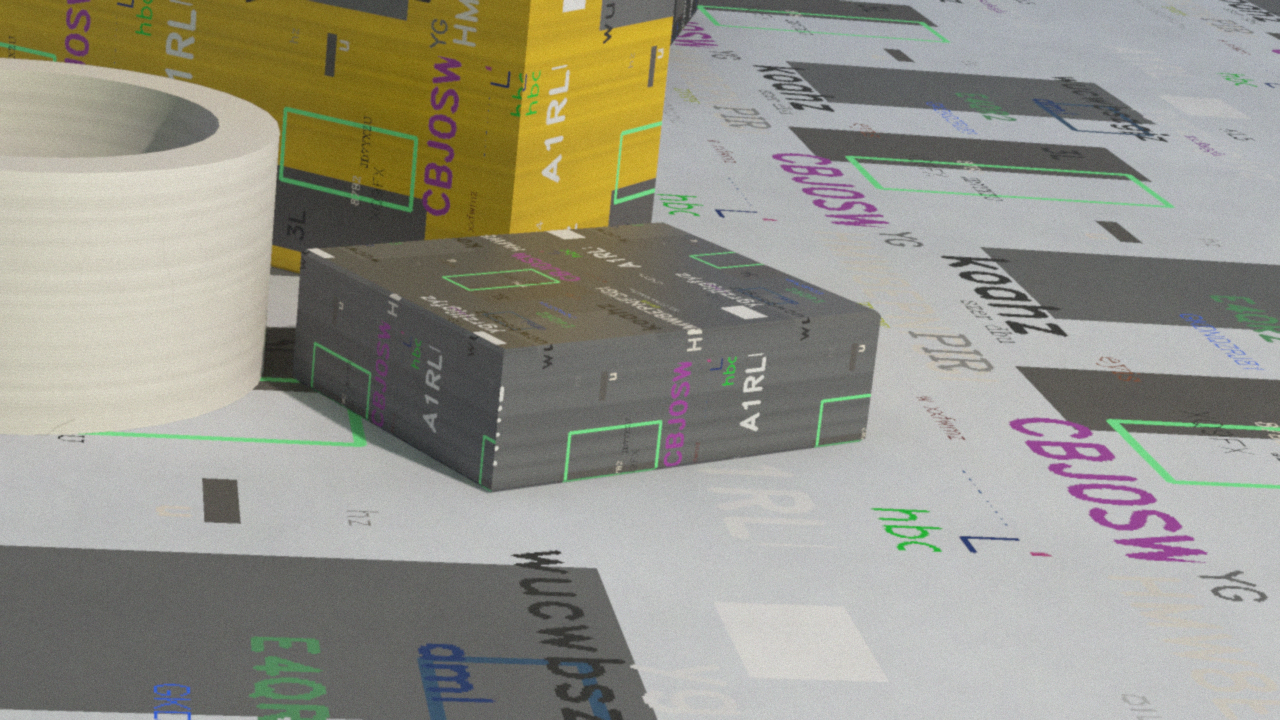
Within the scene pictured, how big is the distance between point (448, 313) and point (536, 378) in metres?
0.02

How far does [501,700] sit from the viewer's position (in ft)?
1.41

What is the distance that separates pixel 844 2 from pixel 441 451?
0.59m

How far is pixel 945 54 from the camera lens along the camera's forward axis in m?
1.00

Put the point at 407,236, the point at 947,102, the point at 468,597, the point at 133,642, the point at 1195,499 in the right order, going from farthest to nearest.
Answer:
1. the point at 947,102
2. the point at 407,236
3. the point at 1195,499
4. the point at 468,597
5. the point at 133,642

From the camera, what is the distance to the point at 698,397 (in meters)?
0.54

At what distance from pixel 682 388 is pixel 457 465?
4.4 cm

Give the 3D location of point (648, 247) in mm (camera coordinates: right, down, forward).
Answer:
(2, -23, 590)

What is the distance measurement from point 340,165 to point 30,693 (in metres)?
0.24

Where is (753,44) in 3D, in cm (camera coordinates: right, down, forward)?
(3.8, -10.6, 98.3)

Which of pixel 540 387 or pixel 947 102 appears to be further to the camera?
pixel 947 102

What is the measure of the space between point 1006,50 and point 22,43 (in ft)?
1.46

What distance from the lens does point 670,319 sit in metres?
0.54

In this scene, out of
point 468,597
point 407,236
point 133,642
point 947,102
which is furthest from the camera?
point 947,102

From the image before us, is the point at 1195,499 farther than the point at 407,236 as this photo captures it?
No

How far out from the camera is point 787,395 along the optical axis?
55.2 cm

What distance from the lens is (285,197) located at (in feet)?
2.10

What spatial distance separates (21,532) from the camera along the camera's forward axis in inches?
18.69

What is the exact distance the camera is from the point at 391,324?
53.7 cm

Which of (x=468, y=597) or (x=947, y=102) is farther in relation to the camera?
(x=947, y=102)

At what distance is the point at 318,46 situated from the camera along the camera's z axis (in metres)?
0.63

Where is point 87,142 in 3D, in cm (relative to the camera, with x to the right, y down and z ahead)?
(-11.2, -4.4, 59.3)

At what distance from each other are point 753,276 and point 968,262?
153 mm
